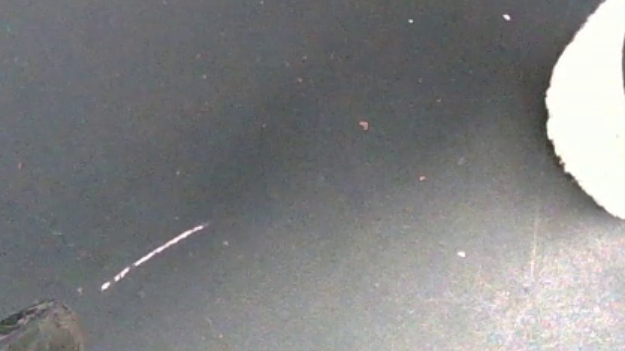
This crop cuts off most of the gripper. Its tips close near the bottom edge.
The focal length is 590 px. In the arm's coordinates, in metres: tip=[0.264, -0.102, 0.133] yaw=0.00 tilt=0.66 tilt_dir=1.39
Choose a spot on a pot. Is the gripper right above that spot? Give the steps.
Pot: pixel (607, 142)
Going straight down, the gripper lands at: (312, 288)
Error right in the picture ≈ 0.093 m
Error up in the picture ≈ 0.049 m
Picture right, in the arm's axes = (cos(yaw), sin(yaw)) = (cos(0.00), sin(0.00)) = (1.000, 0.000)
Picture up, in the arm's axes = (-sin(yaw), cos(yaw)) = (0.000, 1.000)
Move = error right × picture right + error up × picture up = 0.093 × (1.000, 0.000) + 0.049 × (0.000, 1.000) = (0.093, 0.049) m
Target = tip + move = (0.264, -0.102) + (0.093, 0.049) = (0.357, -0.053) m
Distance to move = √(0.093² + 0.049²) = 0.105 m
Lined up (within 0.02 m)? 0.105 ≥ 0.02, so no
